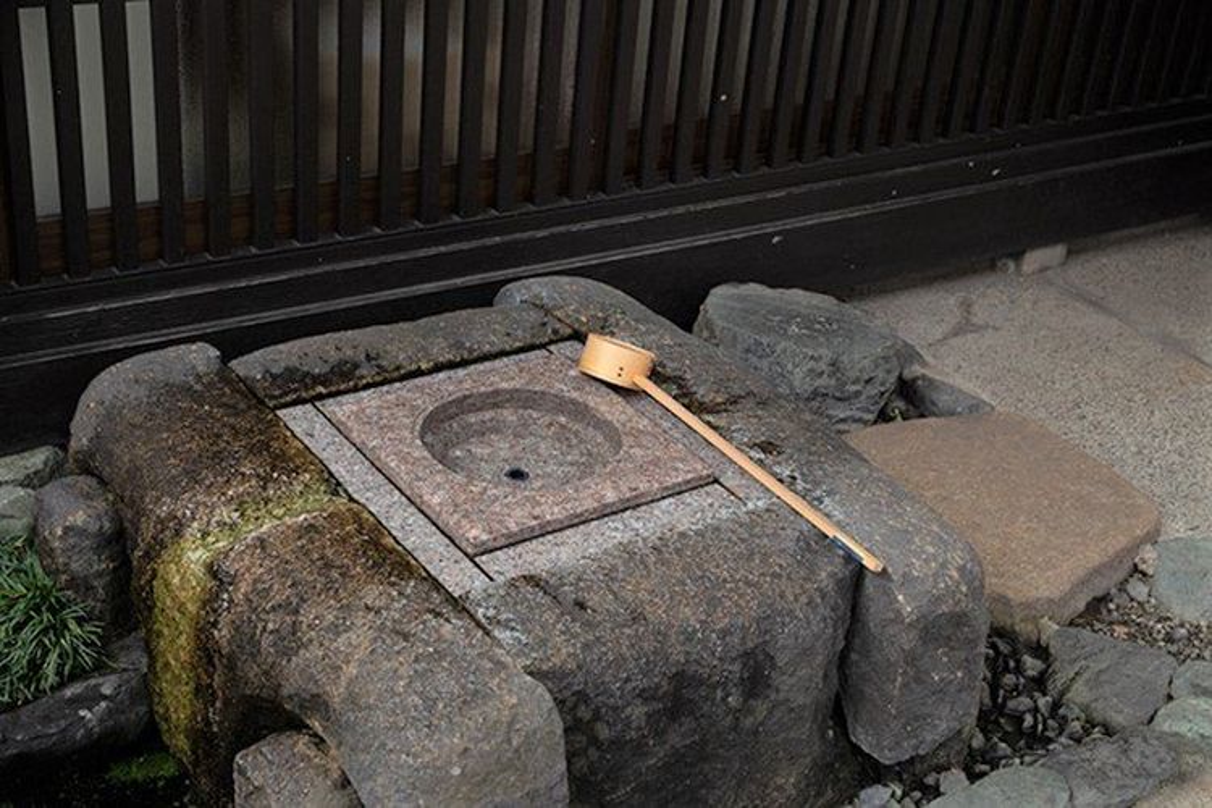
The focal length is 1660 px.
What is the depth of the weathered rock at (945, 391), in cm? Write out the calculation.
Opposite edges: (908, 367), (988, 412)
Physical span ≈ 31.4 cm
Span in pixels = √((988 − 908)² + (412 − 367)²) = 92 px
Depth = focal length × physical span ÷ span in pixels = 1660 × 31.4 ÷ 92 = 566.6 cm
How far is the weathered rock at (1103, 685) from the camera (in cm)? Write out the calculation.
Opposite edges: (1047, 660), (1169, 691)
Physical span ≈ 33.9 cm
Span in pixels = √((1169 − 1047)² + (691 − 660)²) = 126 px
Depth = focal length × physical span ÷ span in pixels = 1660 × 33.9 ÷ 126 = 446.6 cm
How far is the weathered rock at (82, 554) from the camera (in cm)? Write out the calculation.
Opposite edges: (82, 474), (111, 634)
Physical span ≈ 40.1 cm
Span in pixels = √((111 − 82)² + (634 − 474)²) = 163 px
Depth = focal length × physical span ÷ span in pixels = 1660 × 40.1 ÷ 163 = 408.4 cm
